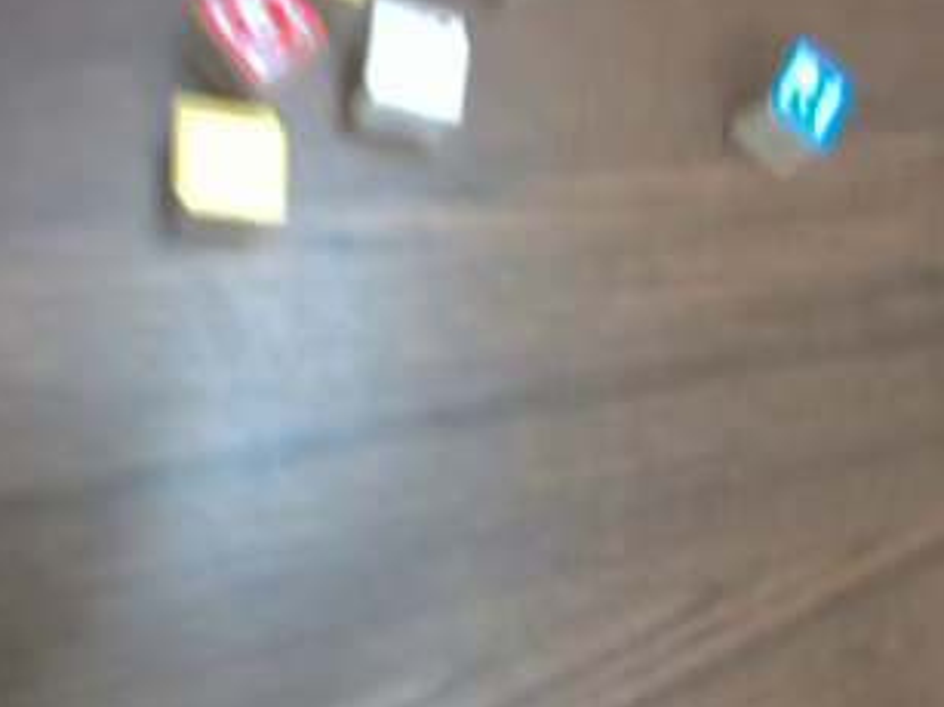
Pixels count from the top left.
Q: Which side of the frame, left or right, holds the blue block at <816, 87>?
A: Right
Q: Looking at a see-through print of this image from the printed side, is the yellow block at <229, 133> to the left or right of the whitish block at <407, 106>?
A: Left
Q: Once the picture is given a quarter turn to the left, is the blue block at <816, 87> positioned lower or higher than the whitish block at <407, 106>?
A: Higher
